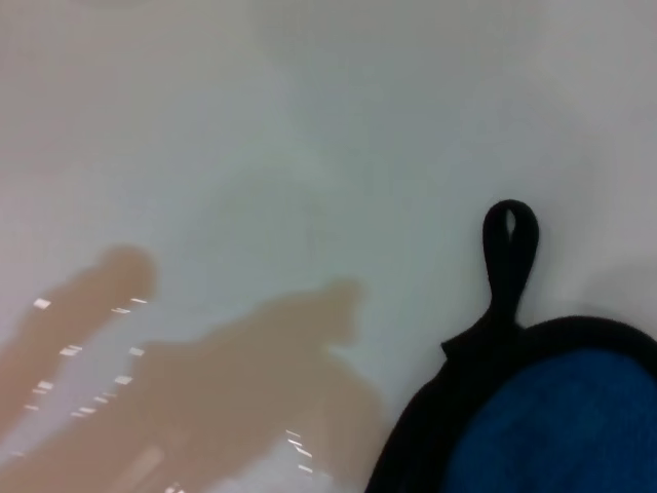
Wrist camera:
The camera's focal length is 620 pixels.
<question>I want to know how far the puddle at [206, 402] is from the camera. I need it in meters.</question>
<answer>0.183 m.</answer>
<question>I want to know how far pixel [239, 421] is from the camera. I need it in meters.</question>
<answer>0.181 m.</answer>
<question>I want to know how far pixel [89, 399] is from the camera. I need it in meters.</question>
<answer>0.186 m.</answer>
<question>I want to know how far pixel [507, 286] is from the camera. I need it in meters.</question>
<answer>0.183 m.</answer>
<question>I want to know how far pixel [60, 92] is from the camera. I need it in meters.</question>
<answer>0.214 m.</answer>
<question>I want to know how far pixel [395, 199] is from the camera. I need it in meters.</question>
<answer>0.194 m.</answer>
